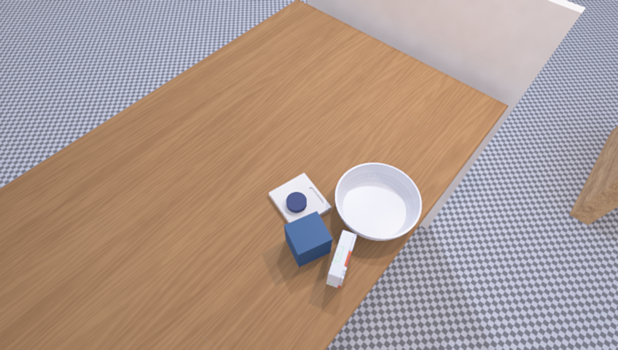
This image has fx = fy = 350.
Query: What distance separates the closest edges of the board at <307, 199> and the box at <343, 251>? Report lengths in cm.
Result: 5.6 cm
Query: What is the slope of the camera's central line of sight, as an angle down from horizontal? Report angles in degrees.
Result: 57 deg
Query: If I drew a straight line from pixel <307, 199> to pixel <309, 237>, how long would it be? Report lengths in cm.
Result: 9.8 cm
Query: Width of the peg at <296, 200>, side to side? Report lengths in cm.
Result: 3.5 cm
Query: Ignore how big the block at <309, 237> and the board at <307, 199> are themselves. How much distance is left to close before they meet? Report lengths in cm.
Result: 0.5 cm
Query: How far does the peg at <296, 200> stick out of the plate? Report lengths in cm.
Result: 1.1 cm
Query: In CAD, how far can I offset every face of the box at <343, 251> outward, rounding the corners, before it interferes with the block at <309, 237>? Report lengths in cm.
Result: 0.9 cm
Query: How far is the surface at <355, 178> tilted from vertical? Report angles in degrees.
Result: 24 deg
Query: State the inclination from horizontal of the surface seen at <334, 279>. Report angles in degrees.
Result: 89 deg
